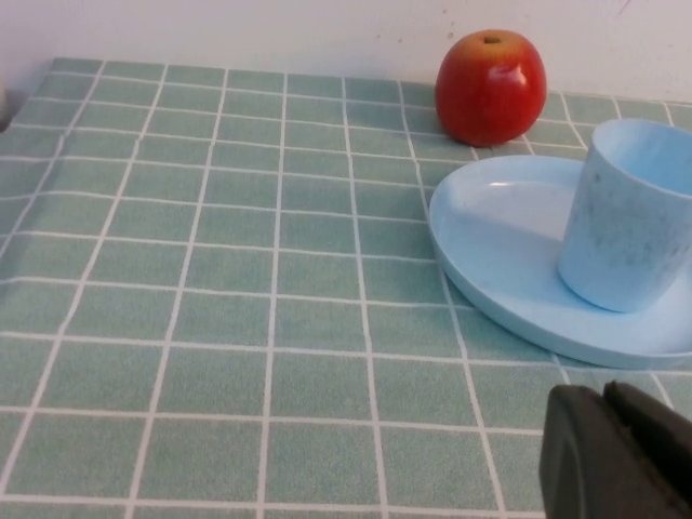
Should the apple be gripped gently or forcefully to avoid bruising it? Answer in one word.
Gently

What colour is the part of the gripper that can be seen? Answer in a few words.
Dark grey or black

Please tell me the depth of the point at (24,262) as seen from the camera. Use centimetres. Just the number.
35.3

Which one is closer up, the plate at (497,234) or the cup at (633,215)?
cup

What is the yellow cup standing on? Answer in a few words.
The cup is light blue, and it's on a plate

